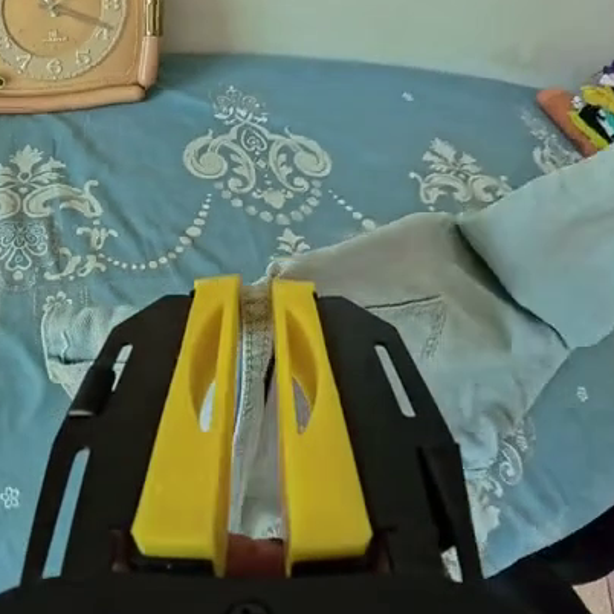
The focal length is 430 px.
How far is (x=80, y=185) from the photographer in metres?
0.49

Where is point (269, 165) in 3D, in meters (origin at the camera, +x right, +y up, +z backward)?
(-0.050, 0.198, -0.582)

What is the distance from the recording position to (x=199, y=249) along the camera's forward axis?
0.49 metres

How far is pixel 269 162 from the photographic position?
0.58m

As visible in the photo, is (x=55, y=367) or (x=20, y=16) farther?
(x=20, y=16)

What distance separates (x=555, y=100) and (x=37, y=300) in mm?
1112

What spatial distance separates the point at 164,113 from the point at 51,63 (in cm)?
20.3

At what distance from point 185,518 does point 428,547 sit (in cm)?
4.0

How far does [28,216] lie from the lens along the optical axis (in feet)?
1.49

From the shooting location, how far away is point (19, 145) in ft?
1.64

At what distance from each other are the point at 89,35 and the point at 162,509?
0.70 m

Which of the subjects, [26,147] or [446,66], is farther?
[446,66]

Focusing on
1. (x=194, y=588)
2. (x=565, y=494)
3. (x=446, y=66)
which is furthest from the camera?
(x=446, y=66)

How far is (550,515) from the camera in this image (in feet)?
1.34

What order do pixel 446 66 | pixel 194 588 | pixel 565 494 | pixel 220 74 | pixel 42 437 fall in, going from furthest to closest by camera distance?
pixel 446 66, pixel 220 74, pixel 565 494, pixel 42 437, pixel 194 588

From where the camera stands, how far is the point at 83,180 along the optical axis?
0.50 m

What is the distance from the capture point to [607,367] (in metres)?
0.54

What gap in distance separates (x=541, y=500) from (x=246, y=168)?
0.55 meters

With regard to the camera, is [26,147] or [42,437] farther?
[26,147]

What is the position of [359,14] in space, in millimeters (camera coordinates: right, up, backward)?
(115, 549, -704)

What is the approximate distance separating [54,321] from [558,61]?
3.993ft

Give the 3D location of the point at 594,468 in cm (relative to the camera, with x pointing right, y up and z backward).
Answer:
(36.1, -19.6, -45.0)

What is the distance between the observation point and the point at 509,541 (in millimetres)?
388
